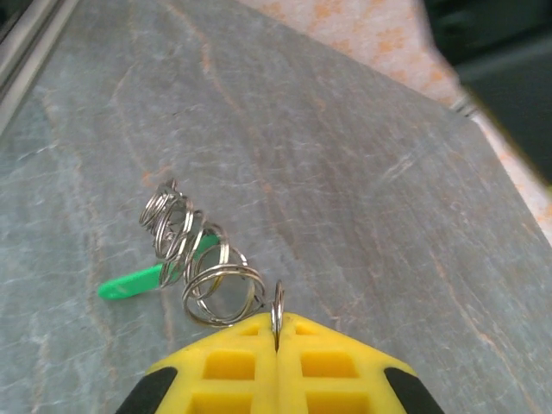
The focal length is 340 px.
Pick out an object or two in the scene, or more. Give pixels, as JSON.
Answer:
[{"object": "keyring", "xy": [216, 275]}]

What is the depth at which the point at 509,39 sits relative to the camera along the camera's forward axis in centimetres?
7.6

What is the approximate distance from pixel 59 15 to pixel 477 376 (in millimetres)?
490

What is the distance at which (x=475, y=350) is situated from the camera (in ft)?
1.040

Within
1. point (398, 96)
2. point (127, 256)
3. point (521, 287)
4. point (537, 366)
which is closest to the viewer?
point (127, 256)

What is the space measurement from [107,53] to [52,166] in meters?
0.135

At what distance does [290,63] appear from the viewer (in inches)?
17.82

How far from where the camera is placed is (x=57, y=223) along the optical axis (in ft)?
0.659

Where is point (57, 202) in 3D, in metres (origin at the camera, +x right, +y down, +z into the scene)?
(-0.138, -0.001, 0.207)

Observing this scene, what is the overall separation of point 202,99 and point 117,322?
21.8cm

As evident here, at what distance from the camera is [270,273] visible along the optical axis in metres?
0.254

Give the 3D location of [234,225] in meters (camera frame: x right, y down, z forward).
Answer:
(-0.035, 0.017, 0.263)

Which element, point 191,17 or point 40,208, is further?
point 191,17

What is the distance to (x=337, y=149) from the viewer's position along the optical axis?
392mm

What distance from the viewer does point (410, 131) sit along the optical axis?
521 millimetres

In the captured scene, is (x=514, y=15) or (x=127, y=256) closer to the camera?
(x=514, y=15)

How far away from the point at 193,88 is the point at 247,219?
0.150 metres

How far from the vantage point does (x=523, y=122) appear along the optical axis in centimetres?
7.7
